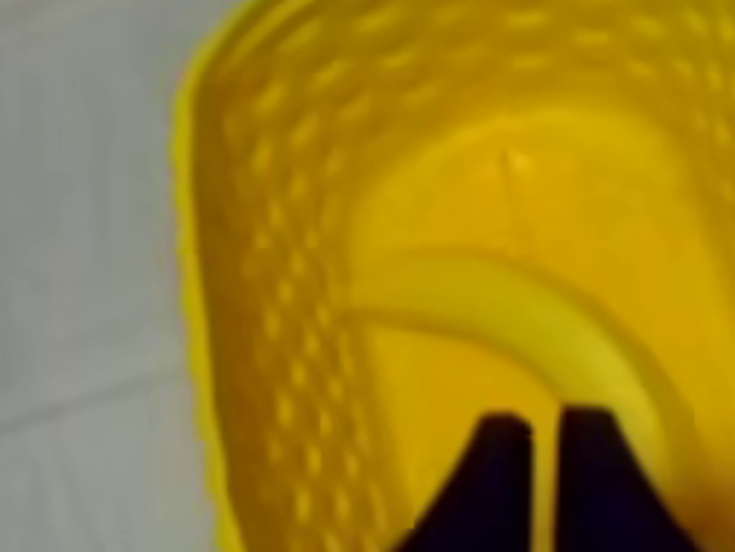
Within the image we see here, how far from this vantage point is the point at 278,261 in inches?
14.62

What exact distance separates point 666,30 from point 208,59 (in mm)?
153

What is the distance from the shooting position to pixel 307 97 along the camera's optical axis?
382mm

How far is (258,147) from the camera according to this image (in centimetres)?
37.3

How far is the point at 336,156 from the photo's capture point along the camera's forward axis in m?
0.404

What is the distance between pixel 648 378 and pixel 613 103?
0.105 meters

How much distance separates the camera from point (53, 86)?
1.657ft

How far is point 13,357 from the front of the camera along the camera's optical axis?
1.494 feet

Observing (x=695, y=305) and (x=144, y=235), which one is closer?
(x=695, y=305)

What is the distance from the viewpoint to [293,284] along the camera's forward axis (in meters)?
0.377

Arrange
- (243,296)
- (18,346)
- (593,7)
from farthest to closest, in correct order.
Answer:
(18,346) > (593,7) > (243,296)

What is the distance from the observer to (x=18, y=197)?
1.595ft

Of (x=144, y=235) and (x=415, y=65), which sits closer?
(x=415, y=65)

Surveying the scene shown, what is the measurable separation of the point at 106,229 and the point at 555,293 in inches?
7.53

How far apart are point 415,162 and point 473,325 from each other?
0.068 meters

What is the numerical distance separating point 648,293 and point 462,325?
6.6 cm

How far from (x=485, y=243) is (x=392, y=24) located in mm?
87

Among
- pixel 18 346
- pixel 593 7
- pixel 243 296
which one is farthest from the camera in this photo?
pixel 18 346

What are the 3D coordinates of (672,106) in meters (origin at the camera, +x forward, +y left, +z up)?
(0.391, -0.108, 0.061)

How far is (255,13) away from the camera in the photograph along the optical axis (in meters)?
0.345

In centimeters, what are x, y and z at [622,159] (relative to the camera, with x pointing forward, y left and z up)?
(40.5, -9.3, 4.3)

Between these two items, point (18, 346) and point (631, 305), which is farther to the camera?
point (18, 346)

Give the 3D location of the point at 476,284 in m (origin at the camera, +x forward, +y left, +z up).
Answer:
(0.400, -0.039, -0.003)
